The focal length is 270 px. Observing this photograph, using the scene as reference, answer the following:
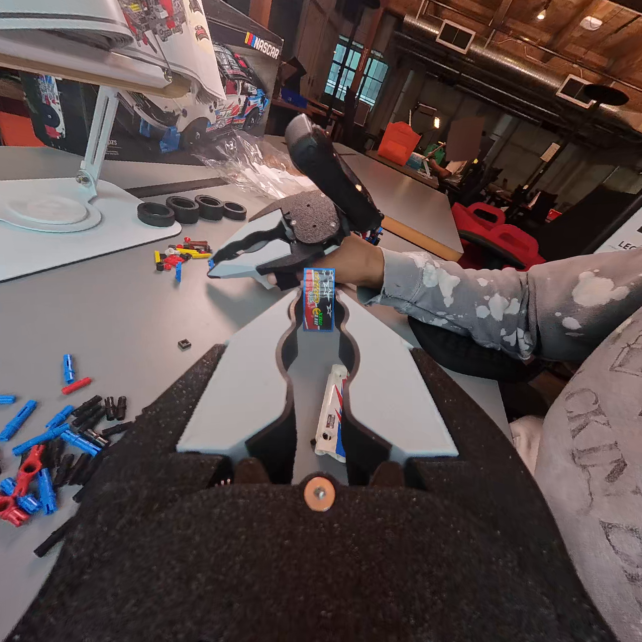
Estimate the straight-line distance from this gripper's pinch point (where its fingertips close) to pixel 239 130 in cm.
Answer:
64.6

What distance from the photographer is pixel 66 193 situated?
332mm

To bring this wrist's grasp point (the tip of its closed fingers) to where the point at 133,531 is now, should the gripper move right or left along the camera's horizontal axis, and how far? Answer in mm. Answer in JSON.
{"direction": "left", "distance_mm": 35}

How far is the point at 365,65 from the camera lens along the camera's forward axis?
15.853 feet

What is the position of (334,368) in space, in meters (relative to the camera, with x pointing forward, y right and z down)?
(0.262, 0.013, 0.047)

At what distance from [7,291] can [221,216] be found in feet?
0.925

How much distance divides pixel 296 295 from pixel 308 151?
137 millimetres

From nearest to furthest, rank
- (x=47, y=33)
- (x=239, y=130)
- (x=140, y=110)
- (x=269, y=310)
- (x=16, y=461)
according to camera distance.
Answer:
(x=269, y=310)
(x=16, y=461)
(x=47, y=33)
(x=140, y=110)
(x=239, y=130)

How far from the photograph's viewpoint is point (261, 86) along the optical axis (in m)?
0.589

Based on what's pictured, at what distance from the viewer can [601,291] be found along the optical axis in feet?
0.983

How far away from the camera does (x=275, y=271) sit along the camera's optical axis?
0.908 feet

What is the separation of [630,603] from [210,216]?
54.8cm

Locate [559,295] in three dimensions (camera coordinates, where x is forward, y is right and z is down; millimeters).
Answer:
(328, 291, -31)

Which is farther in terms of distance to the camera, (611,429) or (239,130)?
(239,130)

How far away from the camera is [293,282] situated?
302 millimetres

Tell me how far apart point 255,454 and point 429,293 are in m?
0.324

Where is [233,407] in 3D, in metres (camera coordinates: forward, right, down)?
(0.073, -0.024, 0.023)

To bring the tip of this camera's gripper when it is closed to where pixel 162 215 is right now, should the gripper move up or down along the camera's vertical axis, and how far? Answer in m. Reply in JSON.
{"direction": "up", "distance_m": 0.133}

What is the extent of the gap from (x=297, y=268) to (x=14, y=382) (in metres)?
0.222

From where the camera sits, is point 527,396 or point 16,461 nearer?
point 16,461

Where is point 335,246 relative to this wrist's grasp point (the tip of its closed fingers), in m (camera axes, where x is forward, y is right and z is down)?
(0.124, 0.015, -0.062)

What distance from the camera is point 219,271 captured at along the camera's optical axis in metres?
0.297

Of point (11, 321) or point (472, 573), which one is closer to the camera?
point (472, 573)

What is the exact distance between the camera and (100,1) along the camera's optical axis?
183mm

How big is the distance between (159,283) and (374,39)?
6951 mm

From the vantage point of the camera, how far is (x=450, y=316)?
360mm

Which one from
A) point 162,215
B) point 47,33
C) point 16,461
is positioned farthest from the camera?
point 162,215
